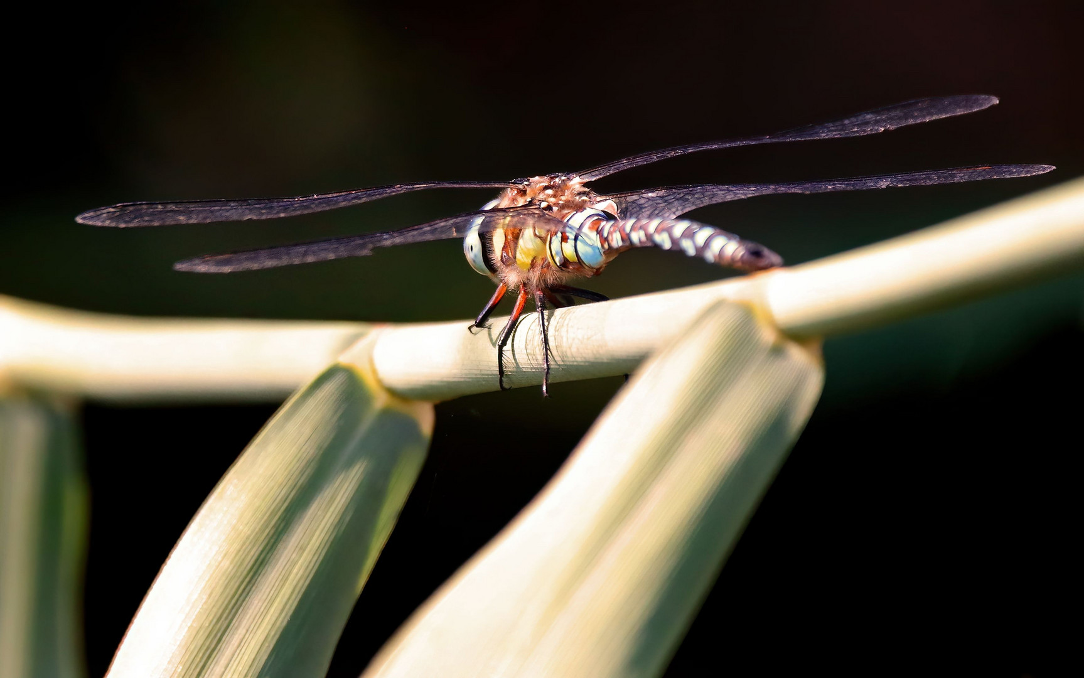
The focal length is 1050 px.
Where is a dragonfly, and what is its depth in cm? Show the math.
Position in the image: (562, 216)
Edges: (91, 223), (1047, 171)
Size in the image = √((1047 − 91)² + (223 − 171)²) = 957 px
Physical size ≈ 8.4 cm
Depth = focal length × physical size ÷ size in the image = 1050 × 8.4 ÷ 957 = 9.2 cm
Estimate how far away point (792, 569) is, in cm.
9.2
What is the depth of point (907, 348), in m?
0.088
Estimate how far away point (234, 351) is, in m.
0.068
